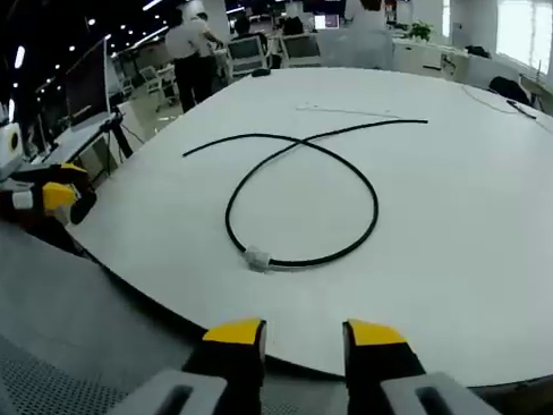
[request] Can you estimate how far the spot at pixel (237, 302) is from the spot at pixel (289, 225) in cm? Number only.
[reply] 12.3
[request] Give an estimate of the distance between the spot at pixel (366, 81) and the spot at pixel (337, 342). (Unit: cm) Number only.
[reply] 88.6
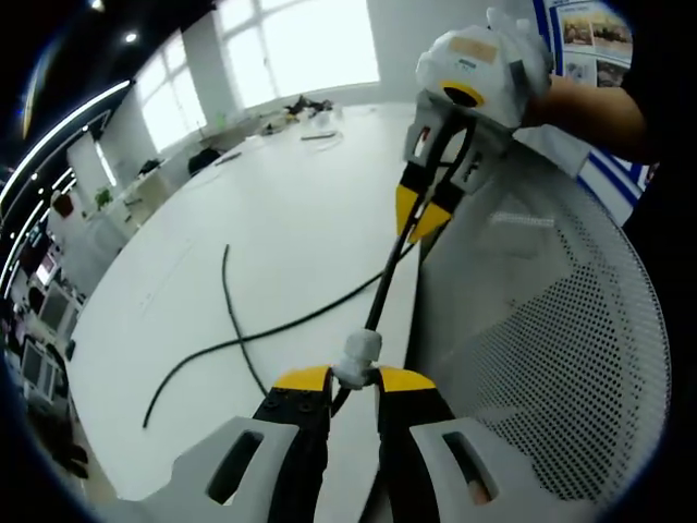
[request] Can you estimate how far the spot at pixel (281, 81) is from the spot at pixel (469, 222) in cm? Number only.
[reply] 243.9
[request] Give an estimate of the distance between the spot at pixel (398, 114) and the spot at pixel (518, 194). (Unit: cm) Number only.
[reply] 124.6
